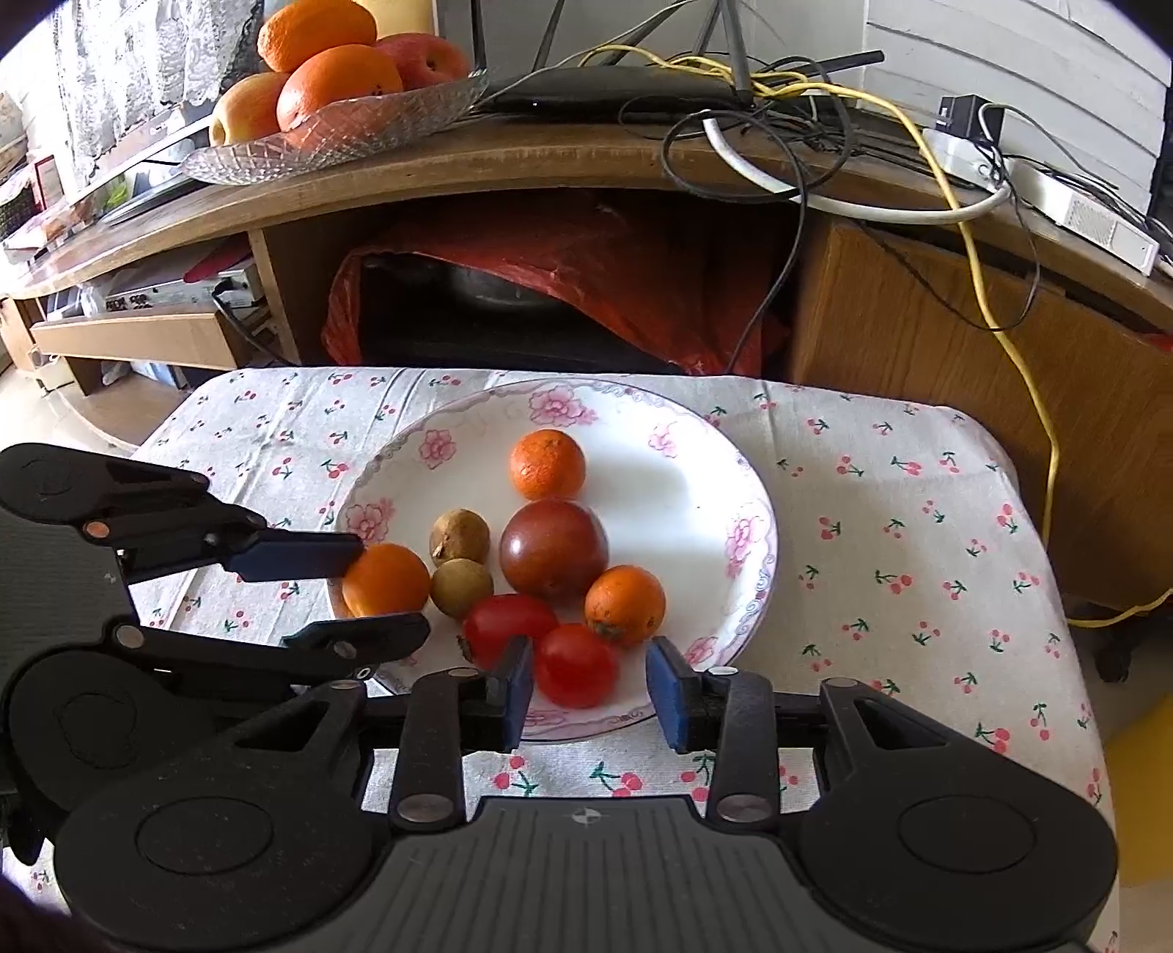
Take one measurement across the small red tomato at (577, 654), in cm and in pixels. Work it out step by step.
Actual span ≈ 2.8 cm
Opposite edges: (577, 624), (577, 709)
Span in pixels = 709 - 624 = 85 px
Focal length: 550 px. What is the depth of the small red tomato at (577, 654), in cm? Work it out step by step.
Depth = focal length · actual span / span in pixels = 550 · 2.8 / 85 = 18.1 cm
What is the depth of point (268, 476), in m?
0.275
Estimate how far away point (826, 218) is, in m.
0.254
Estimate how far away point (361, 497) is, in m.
0.226
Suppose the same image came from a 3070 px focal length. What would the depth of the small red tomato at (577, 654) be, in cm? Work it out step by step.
Depth = focal length · actual span / span in pixels = 3070 · 2.8 / 85 = 101.1 cm
